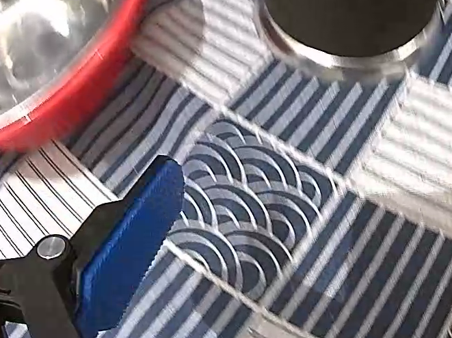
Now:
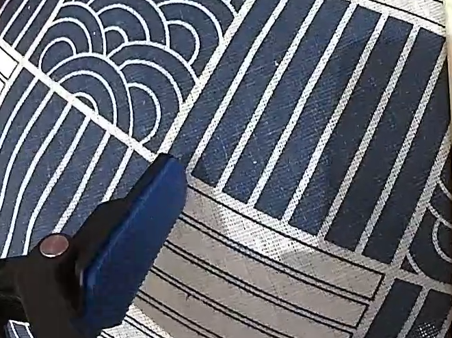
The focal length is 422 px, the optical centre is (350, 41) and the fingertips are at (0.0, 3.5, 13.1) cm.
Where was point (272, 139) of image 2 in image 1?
[343, 302]
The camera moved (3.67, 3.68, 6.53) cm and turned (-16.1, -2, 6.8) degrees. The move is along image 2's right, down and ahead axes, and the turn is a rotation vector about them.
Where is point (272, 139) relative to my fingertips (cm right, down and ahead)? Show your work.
Match in image 1: (343, 302)
Lens distortion: large, but it has little effect on this depth
Without the rotation = (343, 302) rotated by (16.1, 2, -6.8) degrees = (379, 158)
Shift in x = 379 - 272 = 107 px
Pixels from centre = 379 - 350 = 29 px
Depth = (focal length * move right - pixels from centre * move ahead) / shift = (422 * 3.67 - 29 * 6.53) / 107 = (1548.74 - 189.37) / 107 = 1359.37 / 107 = 12.7 cm
Right of the camera = (x - centre x) * depth / focal length = (272 - 350) * 12.7 / 422 = -2.3 cm
Down from the camera = (y - centre y) * depth / focal length = (139 - 41) * 12.7 / 422 = 2.9 cm
Offset = (right, down, depth) - fingertips = (-2.3, 2.9, 12.7) - (0.0, 3.5, 13.1) = (-2.3, -0.6, -0.4) cm
Between the fingers? maybe
